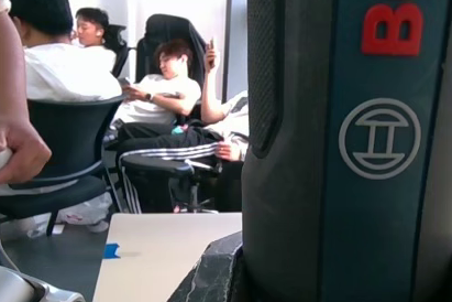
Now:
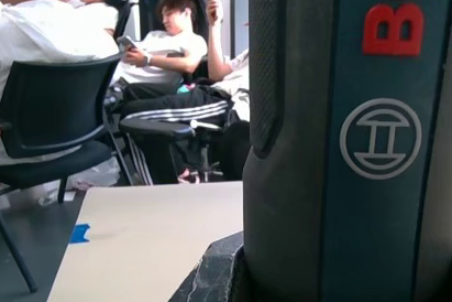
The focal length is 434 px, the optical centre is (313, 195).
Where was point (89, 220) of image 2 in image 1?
[117, 240]
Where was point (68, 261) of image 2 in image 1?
[103, 274]
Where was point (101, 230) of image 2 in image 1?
[129, 249]
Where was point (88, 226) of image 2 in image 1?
[117, 245]
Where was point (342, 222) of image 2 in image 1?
moved
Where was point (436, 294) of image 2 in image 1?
on the gripper
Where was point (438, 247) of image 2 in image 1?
on the gripper
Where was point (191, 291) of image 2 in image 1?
on the gripper
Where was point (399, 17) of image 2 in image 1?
on the gripper
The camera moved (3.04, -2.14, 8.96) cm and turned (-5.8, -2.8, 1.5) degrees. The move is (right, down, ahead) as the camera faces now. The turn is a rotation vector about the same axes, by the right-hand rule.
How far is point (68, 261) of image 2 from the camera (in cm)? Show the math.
Match in image 1: (103, 274)
Lens distortion: small
With the camera's turn undone = (103, 274) rotated by (5.8, 2.8, -1.5) degrees = (133, 233)
Disparity in x = 133 - 68 = 65 px
Pixels from centre = 133 - 313 = -180 px
Depth = (focal length * move right - pixels from centre * move ahead) / disparity = (434 * 3.04 - (-180) * 8.96) / 65 = (1319.36 - (-1612.8)) / 65 = 2932.16 / 65 = 45.1 cm
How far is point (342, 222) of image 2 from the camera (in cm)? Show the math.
Match in image 1: it moved, so can't triangulate
Depth by eye ~ 6.4 cm
